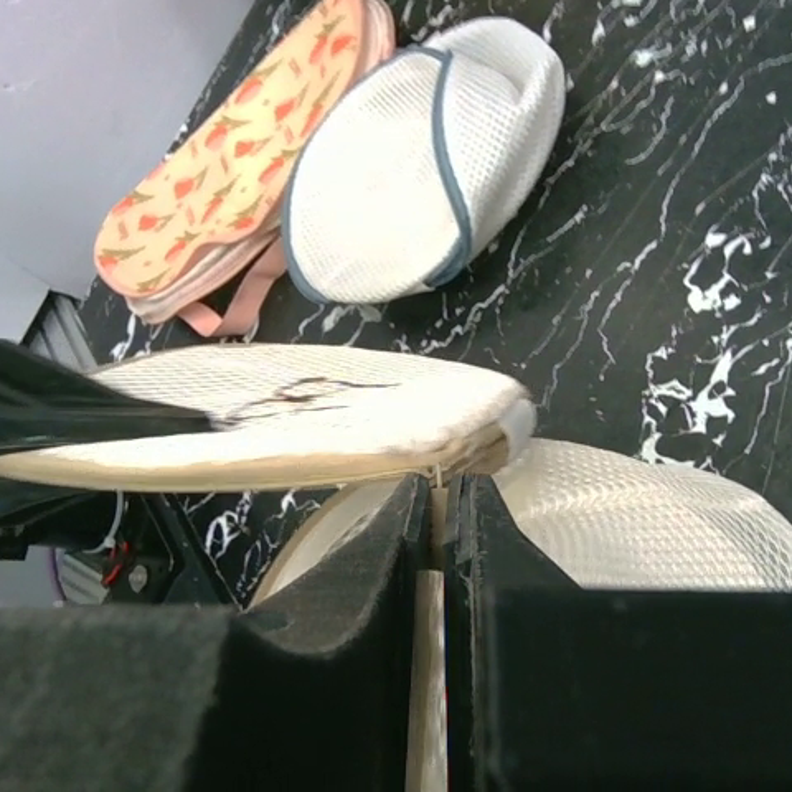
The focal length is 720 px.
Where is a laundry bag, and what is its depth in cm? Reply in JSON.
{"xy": [362, 251], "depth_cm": 41.8}
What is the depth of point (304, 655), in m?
0.04
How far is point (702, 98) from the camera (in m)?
0.36
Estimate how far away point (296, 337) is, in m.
0.50
